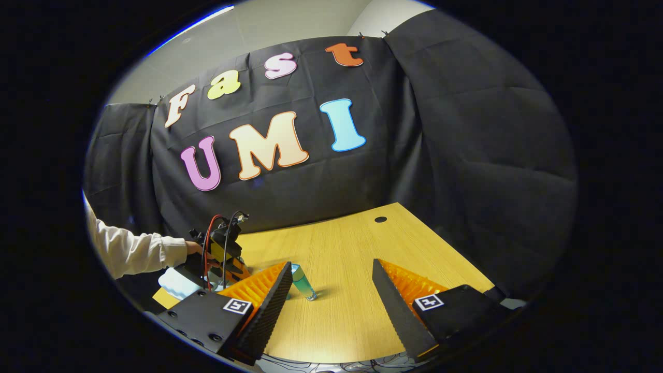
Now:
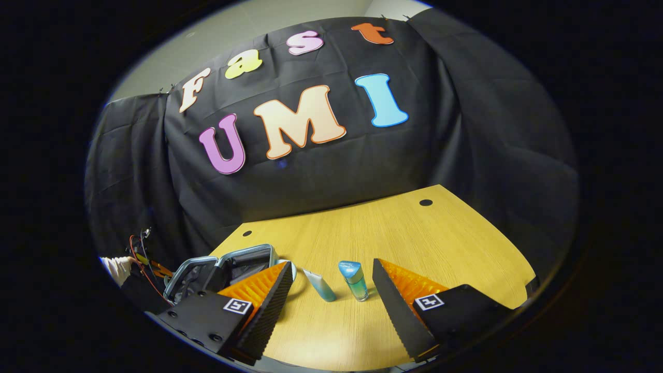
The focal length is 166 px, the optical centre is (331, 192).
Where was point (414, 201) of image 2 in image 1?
[370, 218]
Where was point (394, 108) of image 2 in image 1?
[353, 133]
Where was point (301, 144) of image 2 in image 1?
[269, 167]
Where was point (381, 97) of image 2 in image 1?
[342, 122]
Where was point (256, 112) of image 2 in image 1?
[231, 135]
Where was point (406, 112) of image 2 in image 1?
[364, 136]
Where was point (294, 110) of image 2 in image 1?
[264, 135]
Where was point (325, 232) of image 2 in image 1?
[288, 246]
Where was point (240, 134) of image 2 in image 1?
[216, 155]
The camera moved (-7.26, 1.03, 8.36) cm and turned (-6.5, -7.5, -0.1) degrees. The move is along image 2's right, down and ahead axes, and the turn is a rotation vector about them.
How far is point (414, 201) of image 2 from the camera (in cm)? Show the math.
Match in image 1: (370, 218)
Lens distortion: too large to triangulate
Depth ~ 62.3 cm
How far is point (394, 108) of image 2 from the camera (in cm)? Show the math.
Match in image 1: (353, 133)
Lens distortion: too large to triangulate
Depth ~ 60.7 cm
